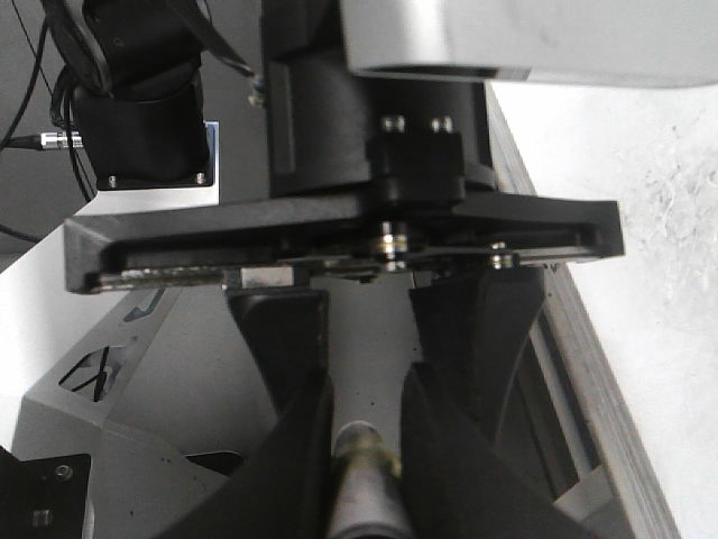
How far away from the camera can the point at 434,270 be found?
163 mm

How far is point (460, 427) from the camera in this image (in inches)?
3.47

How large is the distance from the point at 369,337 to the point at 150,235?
3.832 feet

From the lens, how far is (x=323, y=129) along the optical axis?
135 millimetres

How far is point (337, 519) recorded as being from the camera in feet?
0.258

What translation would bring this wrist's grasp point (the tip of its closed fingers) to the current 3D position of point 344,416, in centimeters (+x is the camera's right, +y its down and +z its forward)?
(-4.0, 30.4, 105.3)

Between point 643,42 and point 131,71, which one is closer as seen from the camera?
point 643,42

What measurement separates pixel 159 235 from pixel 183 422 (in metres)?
1.113

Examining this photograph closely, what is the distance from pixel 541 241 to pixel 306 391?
10.3 cm

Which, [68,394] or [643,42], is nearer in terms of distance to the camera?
[643,42]

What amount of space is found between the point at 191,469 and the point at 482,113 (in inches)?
27.92

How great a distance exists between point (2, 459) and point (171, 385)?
91.2cm

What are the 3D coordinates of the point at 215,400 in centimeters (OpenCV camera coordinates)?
(-31.4, 30.3, 117.5)

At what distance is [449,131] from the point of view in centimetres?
13.1

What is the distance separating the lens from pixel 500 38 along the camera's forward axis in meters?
0.084

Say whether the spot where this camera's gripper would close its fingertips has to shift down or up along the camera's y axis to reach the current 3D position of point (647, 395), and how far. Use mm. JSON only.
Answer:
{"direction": "down", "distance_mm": 32}

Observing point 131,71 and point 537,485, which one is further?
point 537,485

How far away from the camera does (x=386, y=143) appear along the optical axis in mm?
126

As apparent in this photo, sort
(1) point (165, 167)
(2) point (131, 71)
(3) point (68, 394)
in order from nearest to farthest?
(2) point (131, 71)
(1) point (165, 167)
(3) point (68, 394)

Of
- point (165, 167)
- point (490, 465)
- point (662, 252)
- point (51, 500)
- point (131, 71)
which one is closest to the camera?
point (490, 465)

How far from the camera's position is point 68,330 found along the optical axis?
1.468 ft

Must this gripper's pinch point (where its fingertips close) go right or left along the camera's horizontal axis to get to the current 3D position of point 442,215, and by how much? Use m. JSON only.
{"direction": "right", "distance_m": 0.019}

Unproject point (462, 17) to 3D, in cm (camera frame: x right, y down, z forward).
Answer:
(1.5, -3.6, 8.2)

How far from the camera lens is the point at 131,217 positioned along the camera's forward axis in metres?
0.137

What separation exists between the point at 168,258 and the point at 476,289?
0.272 ft

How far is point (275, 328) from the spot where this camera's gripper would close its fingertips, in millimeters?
32

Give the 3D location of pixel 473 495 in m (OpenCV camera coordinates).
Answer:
(0.014, 0.030, 0.071)
